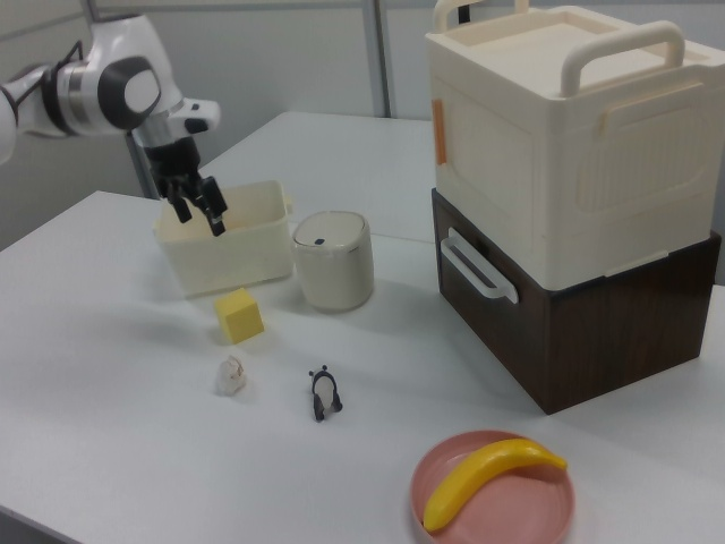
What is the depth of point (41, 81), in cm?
89.9
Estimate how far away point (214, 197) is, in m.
1.06
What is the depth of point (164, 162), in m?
1.03
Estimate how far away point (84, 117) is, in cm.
88.9
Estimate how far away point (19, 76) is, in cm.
91.4
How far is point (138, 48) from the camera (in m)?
0.93
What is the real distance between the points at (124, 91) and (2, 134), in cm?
20.9
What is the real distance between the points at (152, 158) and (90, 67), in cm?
18.0
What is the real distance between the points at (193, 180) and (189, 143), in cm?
5.7
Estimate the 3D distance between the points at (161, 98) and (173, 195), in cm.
18.8
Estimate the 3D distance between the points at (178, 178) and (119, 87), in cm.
21.7
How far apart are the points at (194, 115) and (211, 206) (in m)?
0.14
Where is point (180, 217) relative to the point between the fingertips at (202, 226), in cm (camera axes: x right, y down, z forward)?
-4.0, -1.6, 1.5
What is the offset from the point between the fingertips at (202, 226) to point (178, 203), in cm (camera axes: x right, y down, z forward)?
-4.1, -3.8, 0.5
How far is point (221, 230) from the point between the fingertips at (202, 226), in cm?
5.6
